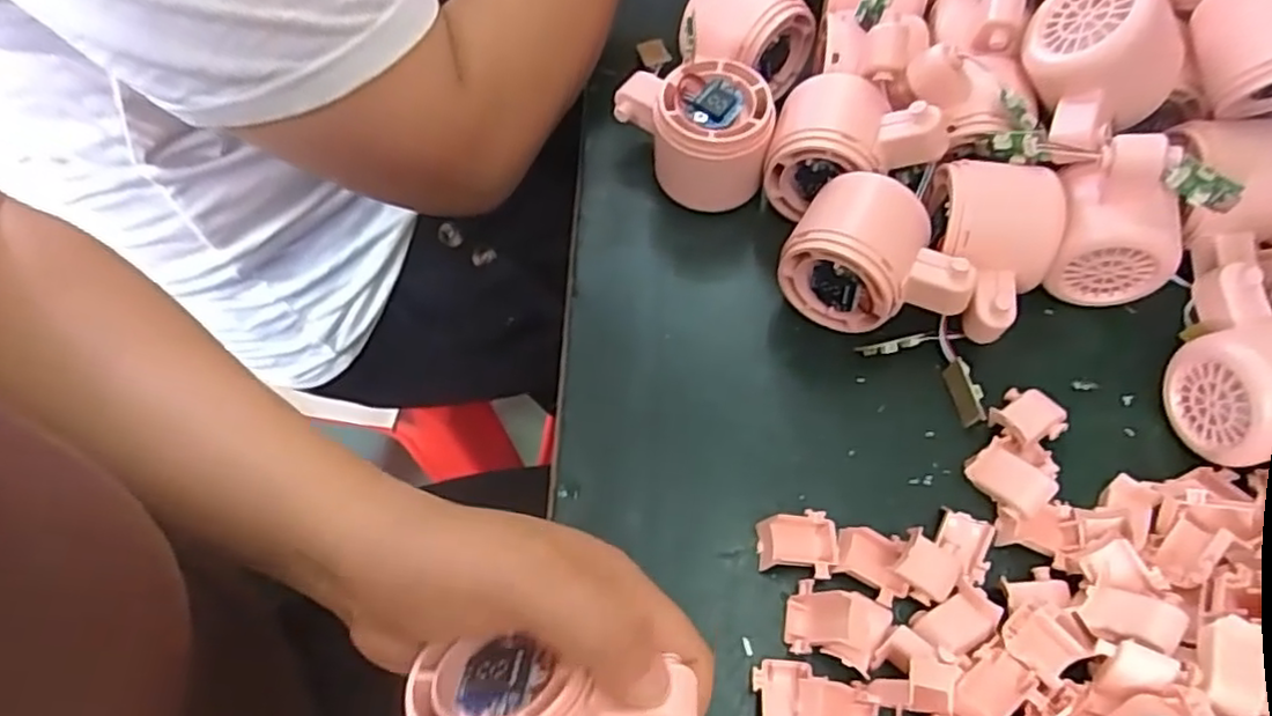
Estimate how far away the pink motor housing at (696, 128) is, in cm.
39.0
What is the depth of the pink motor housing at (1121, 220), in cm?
34.3
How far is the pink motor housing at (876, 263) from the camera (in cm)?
35.4
